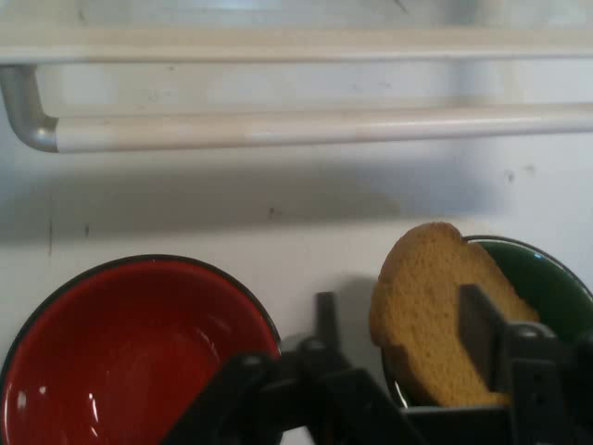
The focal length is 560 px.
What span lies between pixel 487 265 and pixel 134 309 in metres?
0.223

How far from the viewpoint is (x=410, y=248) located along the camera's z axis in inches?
13.02

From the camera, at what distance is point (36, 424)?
1.034ft

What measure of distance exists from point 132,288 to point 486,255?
0.222 meters

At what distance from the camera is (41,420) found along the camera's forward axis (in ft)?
1.045

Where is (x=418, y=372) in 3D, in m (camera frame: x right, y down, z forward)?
(0.067, 0.083, 0.310)

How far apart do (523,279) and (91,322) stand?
0.278 m

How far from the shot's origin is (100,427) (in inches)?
13.37

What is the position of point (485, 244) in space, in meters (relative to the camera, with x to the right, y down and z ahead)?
(0.122, 0.014, 0.363)

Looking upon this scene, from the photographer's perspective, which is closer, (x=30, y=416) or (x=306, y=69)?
(x=30, y=416)

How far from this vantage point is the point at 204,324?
360 mm

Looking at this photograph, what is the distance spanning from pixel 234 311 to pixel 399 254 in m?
0.107

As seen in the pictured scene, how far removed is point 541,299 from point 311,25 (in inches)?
11.10

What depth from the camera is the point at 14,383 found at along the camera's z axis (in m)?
0.312

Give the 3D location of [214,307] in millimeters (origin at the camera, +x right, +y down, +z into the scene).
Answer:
(-52, 54, 353)

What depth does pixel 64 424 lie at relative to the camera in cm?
32.8

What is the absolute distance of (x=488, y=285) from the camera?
13.68 inches

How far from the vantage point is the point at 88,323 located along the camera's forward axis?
343mm

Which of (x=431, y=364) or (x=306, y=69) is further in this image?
(x=306, y=69)

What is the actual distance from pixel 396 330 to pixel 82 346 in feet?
0.618
